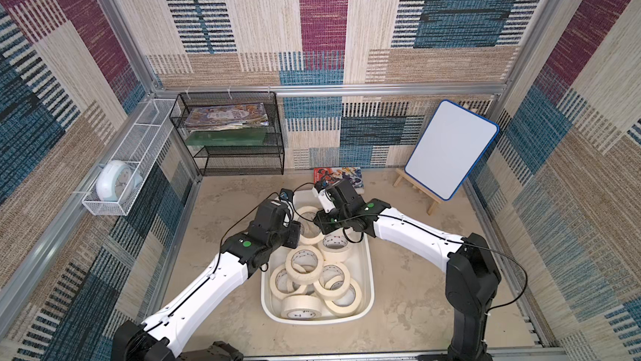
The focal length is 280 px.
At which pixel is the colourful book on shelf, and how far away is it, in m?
(246, 114), 0.878 m
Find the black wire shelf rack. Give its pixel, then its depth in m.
(240, 130), 0.829 m
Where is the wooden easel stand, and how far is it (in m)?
(410, 180), 1.088 m
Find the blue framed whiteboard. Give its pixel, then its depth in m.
(453, 137), 0.877 m
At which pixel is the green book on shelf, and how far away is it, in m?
(247, 136), 1.041 m
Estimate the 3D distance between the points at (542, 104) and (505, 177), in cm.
27.4
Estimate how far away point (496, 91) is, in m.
0.973
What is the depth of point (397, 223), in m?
0.598
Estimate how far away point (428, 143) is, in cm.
104.9
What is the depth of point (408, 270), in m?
0.941
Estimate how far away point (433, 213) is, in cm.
108.4
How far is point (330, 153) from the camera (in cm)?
121.5
